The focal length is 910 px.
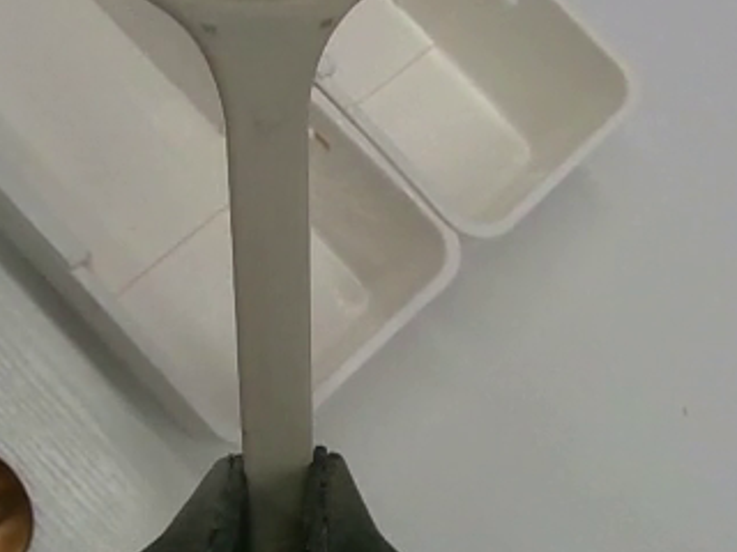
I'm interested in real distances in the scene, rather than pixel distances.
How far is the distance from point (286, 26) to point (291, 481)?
0.197 feet

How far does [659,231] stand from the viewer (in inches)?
15.00

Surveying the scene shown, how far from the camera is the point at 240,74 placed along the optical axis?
112 millimetres

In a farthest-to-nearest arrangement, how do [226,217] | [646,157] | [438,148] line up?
[646,157]
[438,148]
[226,217]

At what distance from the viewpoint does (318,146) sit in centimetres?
29.9

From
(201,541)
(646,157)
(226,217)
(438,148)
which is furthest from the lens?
(646,157)

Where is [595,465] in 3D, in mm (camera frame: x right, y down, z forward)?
(83, 70, 335)

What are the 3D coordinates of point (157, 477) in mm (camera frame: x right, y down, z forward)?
(-69, 65, 289)

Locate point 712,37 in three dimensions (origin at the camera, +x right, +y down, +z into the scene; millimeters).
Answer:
(154, -106, 427)

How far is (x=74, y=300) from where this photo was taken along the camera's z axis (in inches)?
11.09

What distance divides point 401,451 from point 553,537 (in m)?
0.063

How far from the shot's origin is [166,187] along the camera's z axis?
0.323 meters

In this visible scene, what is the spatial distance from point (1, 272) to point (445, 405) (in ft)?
0.525

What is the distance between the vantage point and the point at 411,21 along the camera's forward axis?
1.238 feet

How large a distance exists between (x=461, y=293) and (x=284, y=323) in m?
0.227

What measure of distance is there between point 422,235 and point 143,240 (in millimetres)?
97

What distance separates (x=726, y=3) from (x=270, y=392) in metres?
0.386

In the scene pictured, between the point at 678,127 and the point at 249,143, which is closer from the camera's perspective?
the point at 249,143

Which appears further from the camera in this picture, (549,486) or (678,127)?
(678,127)

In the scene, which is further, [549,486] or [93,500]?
[549,486]

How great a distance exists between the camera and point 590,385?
34.7cm

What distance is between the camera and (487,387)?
1.096 feet

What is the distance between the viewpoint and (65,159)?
316 millimetres
